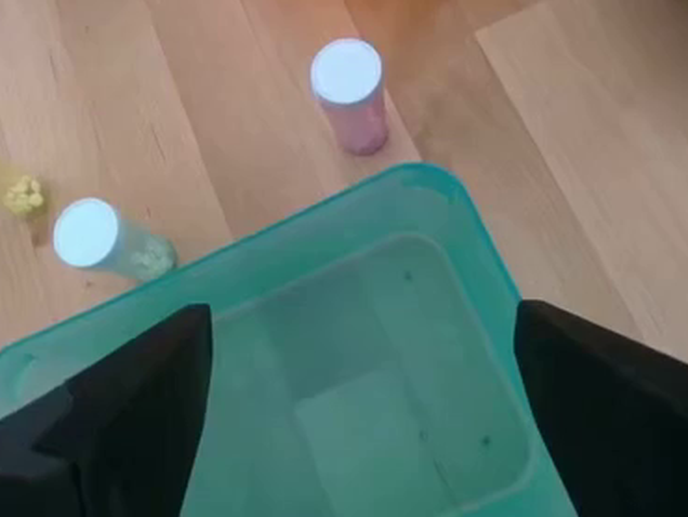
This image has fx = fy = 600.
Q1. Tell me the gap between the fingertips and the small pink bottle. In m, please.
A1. 0.136 m

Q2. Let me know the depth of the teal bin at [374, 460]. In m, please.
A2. 0.246 m

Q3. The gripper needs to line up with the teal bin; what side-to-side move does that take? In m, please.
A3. 0.015 m right

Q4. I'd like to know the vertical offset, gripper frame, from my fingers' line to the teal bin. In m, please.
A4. 0.120 m down

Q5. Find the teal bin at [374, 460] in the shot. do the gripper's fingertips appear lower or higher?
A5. higher

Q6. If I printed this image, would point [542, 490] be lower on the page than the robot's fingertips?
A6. yes

